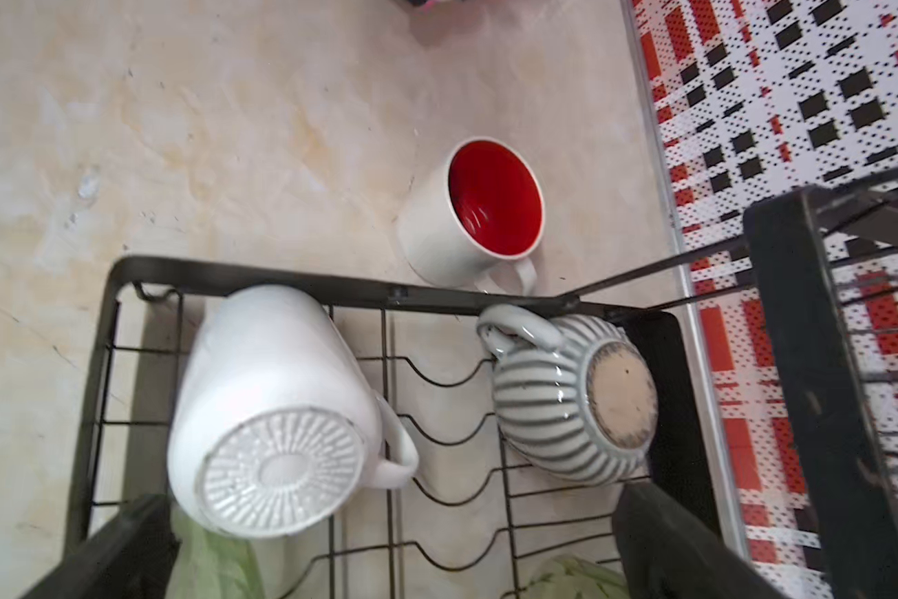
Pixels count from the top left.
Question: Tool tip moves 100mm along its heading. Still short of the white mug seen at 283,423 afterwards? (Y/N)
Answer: N

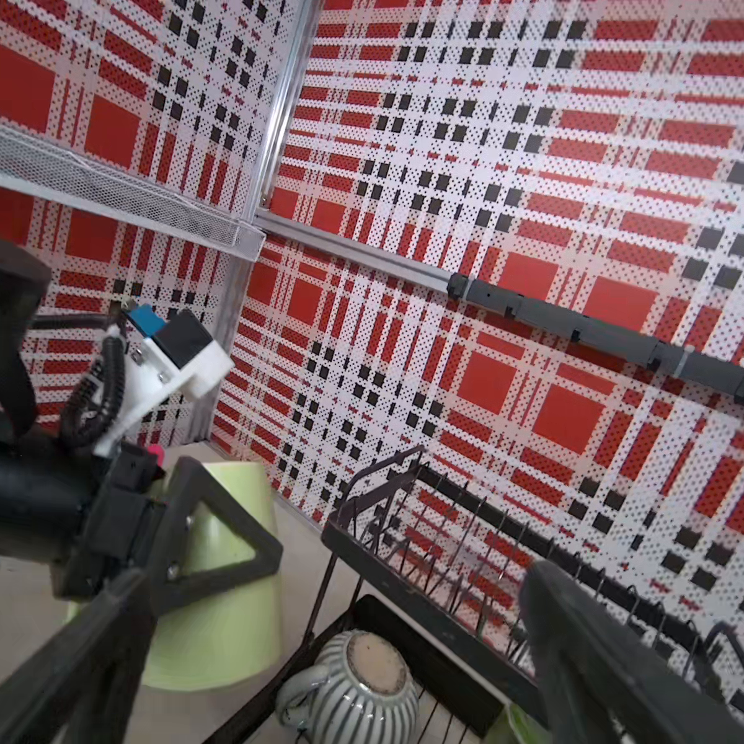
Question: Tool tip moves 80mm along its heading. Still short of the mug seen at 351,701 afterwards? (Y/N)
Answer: Y

